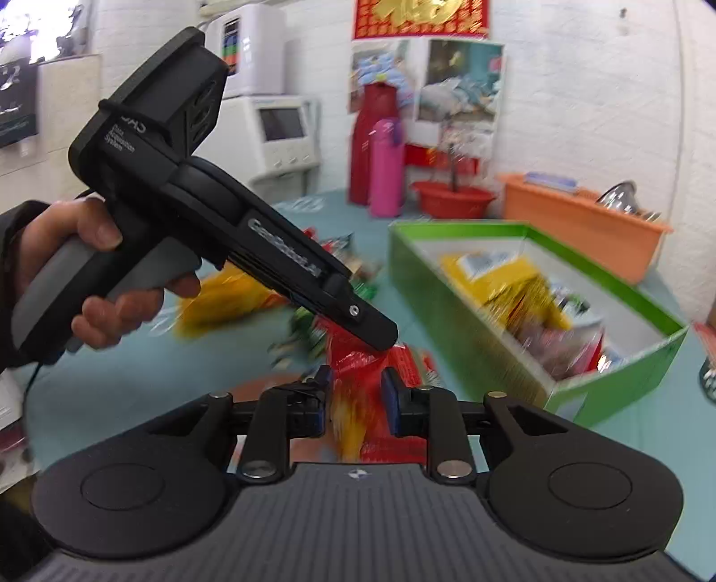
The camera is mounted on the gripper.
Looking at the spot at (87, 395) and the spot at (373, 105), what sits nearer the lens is the spot at (87, 395).
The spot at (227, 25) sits twenty-six inches from the camera.
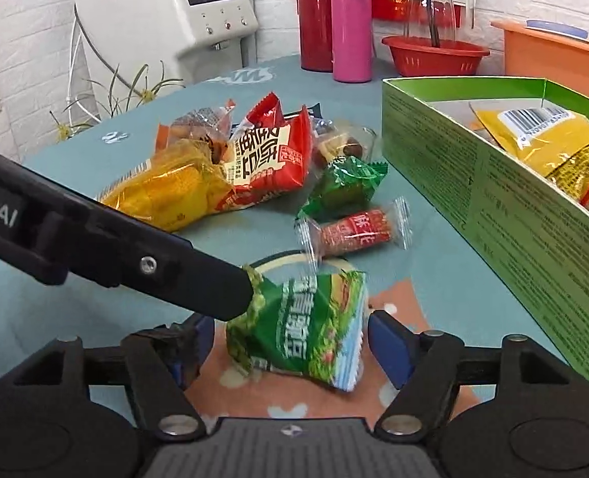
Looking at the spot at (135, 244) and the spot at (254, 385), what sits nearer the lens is the spot at (135, 244).
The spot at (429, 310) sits seven inches from the camera.
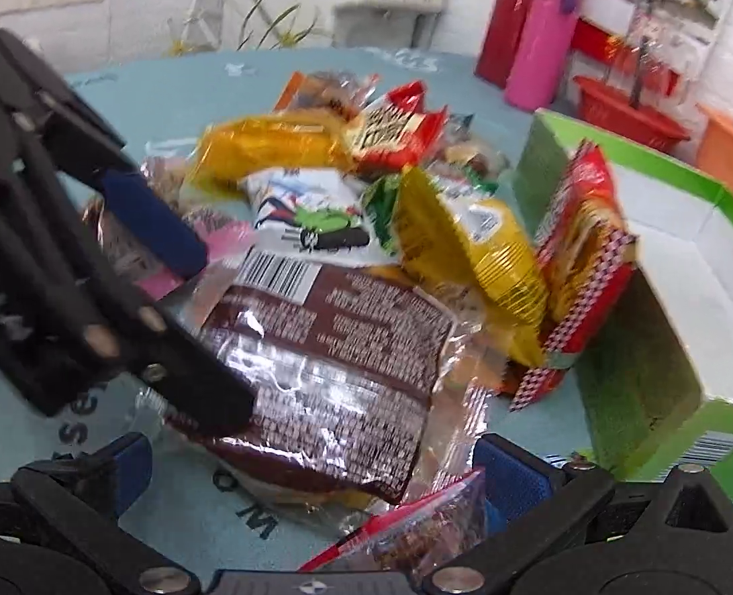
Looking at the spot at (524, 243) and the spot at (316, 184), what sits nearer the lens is the spot at (524, 243).
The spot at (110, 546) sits two inches from the camera.
